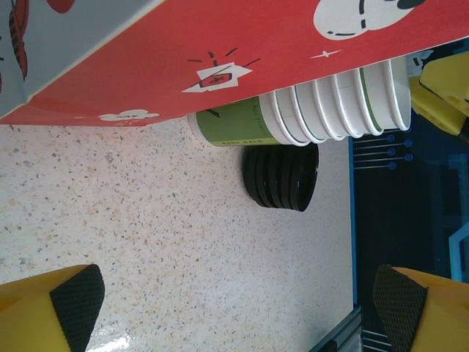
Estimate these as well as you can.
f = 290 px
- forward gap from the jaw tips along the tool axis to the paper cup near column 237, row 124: 19 centimeters.
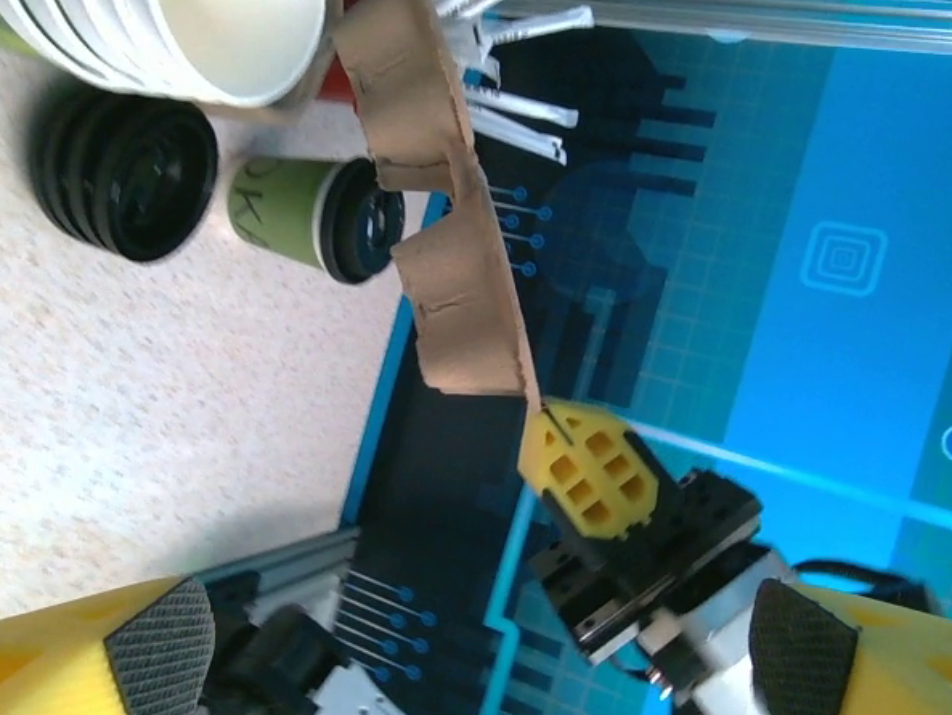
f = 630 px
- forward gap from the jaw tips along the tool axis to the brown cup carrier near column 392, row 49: 22 centimeters.
